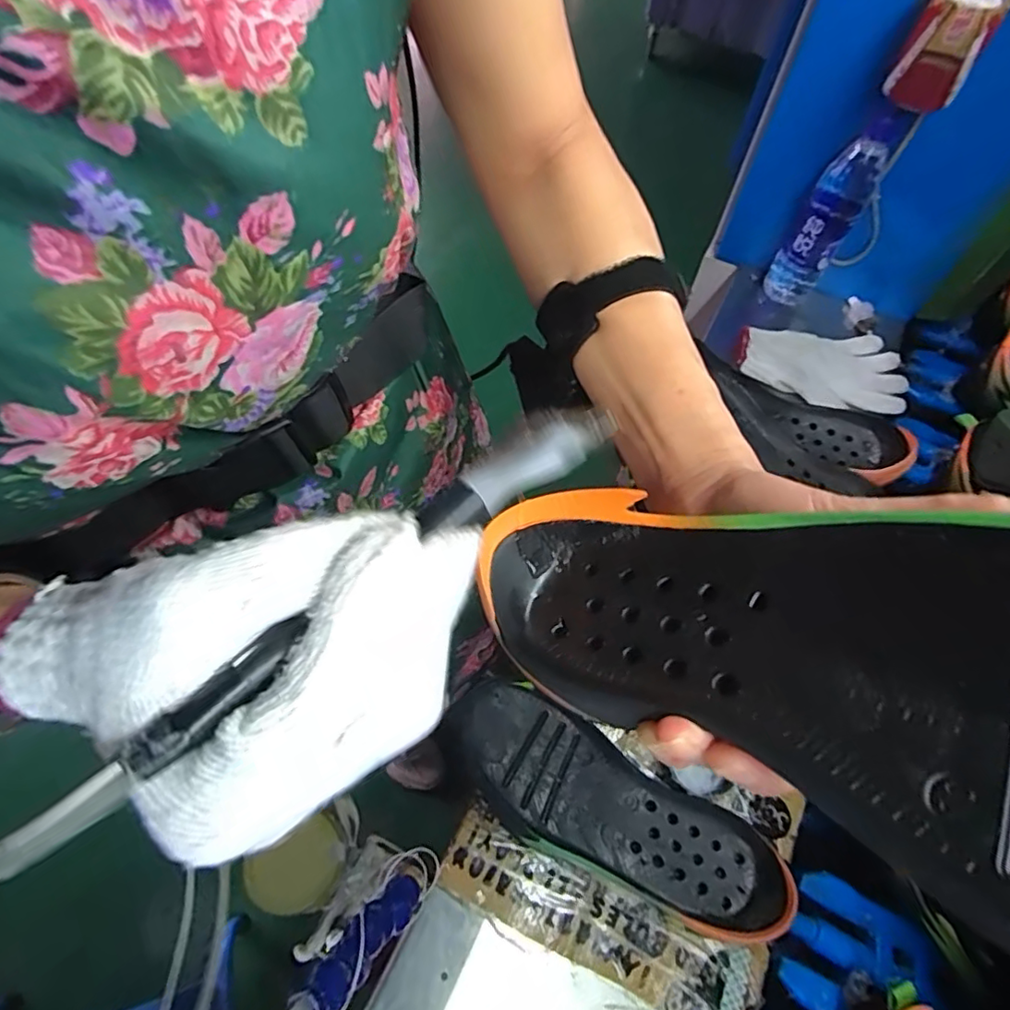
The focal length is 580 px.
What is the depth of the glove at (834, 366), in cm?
73.5
